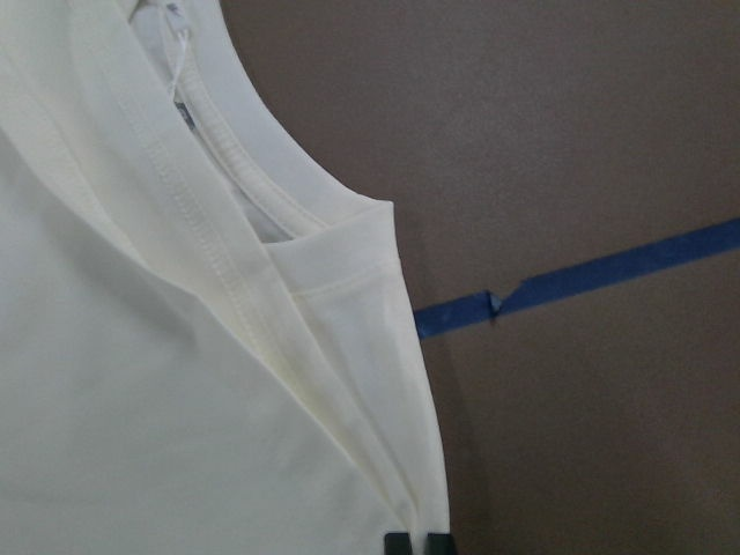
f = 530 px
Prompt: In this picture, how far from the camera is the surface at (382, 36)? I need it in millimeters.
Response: 224mm

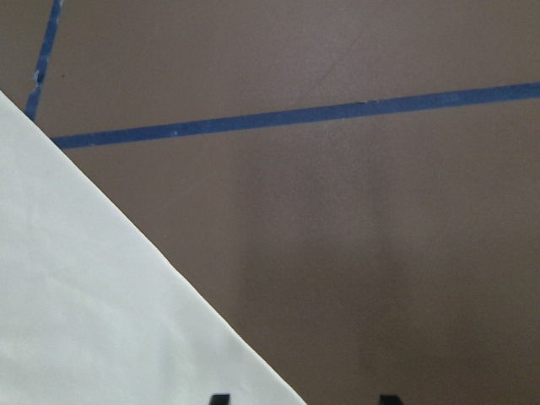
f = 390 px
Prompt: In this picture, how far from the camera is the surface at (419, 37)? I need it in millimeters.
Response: 246mm

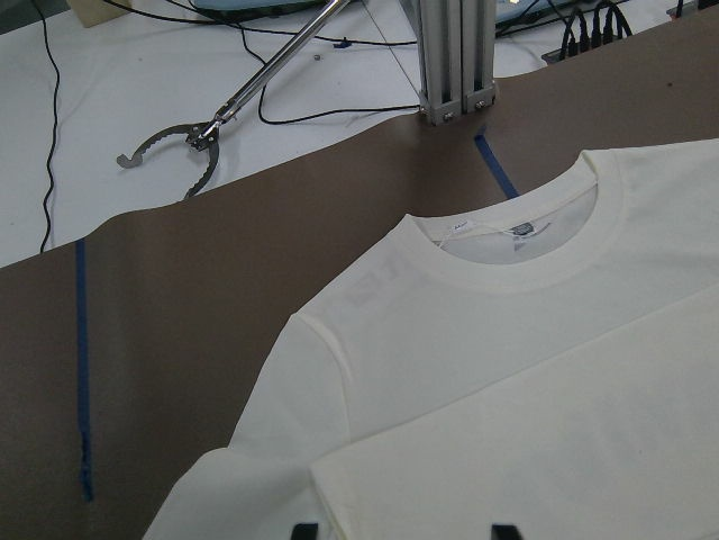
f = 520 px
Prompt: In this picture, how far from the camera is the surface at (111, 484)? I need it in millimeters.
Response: 386mm

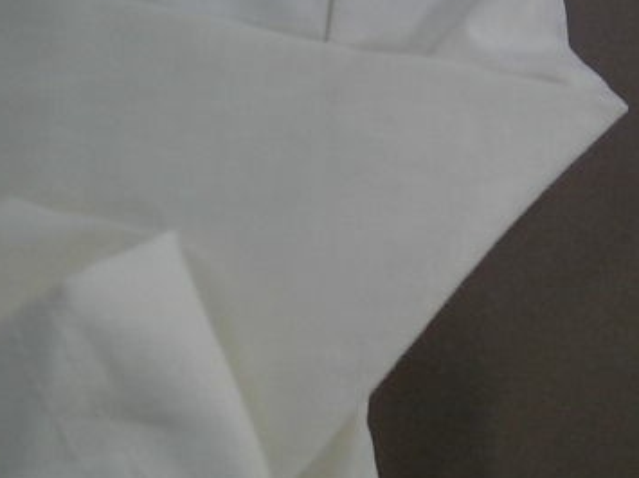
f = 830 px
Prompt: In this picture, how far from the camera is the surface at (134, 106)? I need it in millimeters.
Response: 188mm

